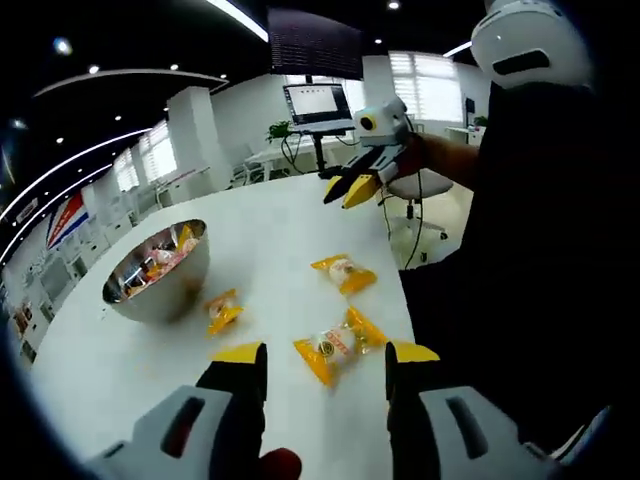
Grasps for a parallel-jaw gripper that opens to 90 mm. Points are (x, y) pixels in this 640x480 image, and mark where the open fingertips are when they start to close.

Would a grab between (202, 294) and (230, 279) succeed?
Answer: No

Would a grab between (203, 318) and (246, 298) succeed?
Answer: Yes

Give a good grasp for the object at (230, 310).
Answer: [[207, 317], [245, 303]]

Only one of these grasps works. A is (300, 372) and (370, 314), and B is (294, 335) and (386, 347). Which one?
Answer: A

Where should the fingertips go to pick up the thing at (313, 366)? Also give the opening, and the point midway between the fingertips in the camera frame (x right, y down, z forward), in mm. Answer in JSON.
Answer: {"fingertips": [[307, 379], [363, 311]], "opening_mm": 90, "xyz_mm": [11, 92, 180]}

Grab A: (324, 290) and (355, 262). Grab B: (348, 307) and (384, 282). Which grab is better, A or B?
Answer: A

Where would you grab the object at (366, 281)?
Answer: [[318, 285], [364, 263]]

